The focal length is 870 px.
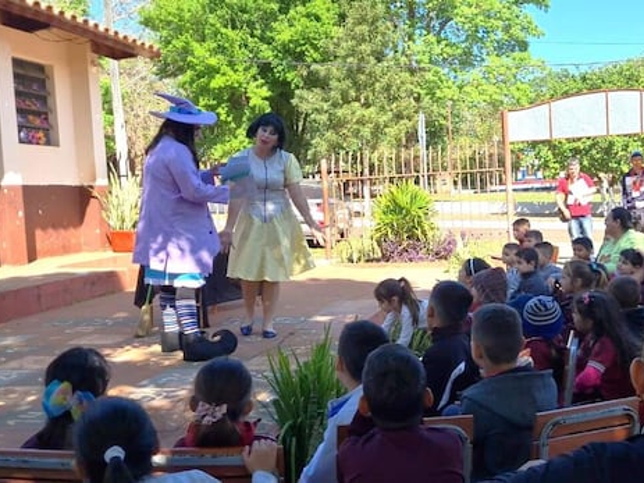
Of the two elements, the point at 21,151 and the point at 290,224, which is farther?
the point at 21,151

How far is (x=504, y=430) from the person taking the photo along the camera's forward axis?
2619mm

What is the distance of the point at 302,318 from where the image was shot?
715 centimetres

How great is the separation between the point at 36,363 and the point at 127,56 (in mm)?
8251

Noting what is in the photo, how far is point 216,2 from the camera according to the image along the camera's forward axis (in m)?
32.9

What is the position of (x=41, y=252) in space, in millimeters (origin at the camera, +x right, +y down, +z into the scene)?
(-3613, 144, 11349)

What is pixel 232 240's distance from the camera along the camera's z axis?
6.29m

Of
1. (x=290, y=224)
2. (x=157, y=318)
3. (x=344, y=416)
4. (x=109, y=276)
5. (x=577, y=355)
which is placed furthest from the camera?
(x=109, y=276)

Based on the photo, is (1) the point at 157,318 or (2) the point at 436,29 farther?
(2) the point at 436,29

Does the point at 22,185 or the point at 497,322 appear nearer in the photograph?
the point at 497,322

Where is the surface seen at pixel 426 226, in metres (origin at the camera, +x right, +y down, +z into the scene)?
(1.45, -0.21, 12.02)

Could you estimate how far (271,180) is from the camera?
20.1ft

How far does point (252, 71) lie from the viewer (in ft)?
109

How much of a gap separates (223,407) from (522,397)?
0.92 m

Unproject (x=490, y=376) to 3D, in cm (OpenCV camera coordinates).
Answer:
(54, 44, 278)

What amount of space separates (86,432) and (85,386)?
749 mm

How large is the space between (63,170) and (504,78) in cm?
2549

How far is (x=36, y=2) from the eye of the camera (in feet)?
33.1

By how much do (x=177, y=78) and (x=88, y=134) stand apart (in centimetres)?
2406

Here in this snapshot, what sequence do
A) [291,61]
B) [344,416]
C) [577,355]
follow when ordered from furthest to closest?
[291,61], [577,355], [344,416]

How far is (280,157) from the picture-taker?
6.19m

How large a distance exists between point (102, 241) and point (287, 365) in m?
9.31

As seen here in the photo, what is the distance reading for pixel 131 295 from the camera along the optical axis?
9317 mm
